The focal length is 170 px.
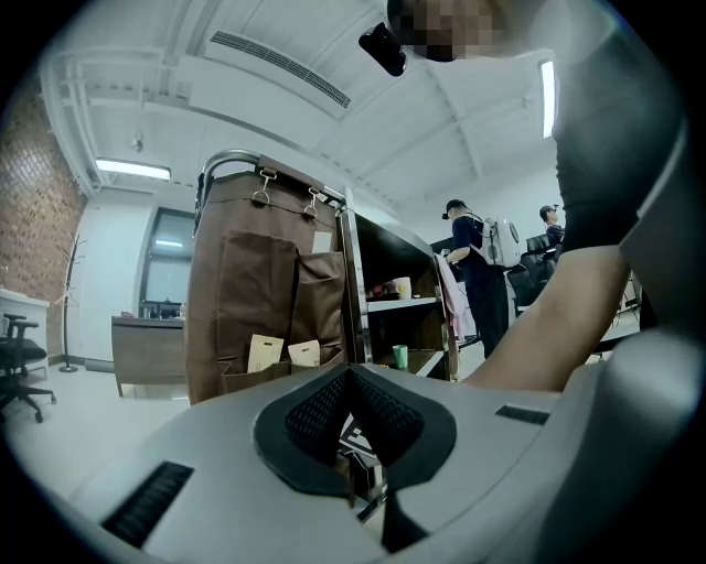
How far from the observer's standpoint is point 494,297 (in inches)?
36.99

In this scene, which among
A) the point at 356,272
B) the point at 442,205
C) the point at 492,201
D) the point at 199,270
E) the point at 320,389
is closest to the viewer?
the point at 320,389

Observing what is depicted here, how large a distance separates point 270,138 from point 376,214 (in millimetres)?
2172

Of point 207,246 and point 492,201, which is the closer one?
point 207,246

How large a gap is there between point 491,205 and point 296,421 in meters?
3.815

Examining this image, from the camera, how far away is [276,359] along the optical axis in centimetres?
21.7

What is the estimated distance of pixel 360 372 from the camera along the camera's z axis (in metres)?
0.077

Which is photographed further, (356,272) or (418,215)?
(418,215)

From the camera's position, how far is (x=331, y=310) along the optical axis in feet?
0.982

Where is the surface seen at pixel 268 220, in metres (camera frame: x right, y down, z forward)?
(-0.144, -0.105, 0.258)

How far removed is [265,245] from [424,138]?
109.38 inches

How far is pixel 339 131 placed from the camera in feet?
5.529

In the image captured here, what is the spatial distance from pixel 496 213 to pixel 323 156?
3123 mm

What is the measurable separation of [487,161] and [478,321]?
309.5 cm

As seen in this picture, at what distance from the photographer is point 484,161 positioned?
212.5 cm

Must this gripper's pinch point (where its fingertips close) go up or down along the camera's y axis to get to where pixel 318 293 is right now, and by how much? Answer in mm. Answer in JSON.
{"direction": "up", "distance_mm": 34}

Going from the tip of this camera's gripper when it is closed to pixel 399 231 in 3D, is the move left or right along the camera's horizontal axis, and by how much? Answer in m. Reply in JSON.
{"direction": "right", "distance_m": 0.167}

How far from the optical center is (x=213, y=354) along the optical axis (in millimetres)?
174

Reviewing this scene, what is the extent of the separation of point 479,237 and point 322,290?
123.4cm

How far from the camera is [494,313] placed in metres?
0.937

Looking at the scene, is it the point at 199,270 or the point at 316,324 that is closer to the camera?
the point at 199,270

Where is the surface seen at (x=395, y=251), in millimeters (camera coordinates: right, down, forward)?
(182, -129, 690)

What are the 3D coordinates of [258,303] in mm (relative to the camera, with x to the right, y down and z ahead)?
(-137, 32, 223)

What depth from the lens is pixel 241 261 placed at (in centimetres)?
20.5

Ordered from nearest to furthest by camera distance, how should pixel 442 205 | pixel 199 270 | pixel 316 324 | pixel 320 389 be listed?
1. pixel 320 389
2. pixel 199 270
3. pixel 316 324
4. pixel 442 205

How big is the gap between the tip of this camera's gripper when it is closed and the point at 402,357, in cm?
59.5

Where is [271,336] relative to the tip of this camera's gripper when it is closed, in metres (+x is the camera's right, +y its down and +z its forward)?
(-0.133, 0.031, 0.126)
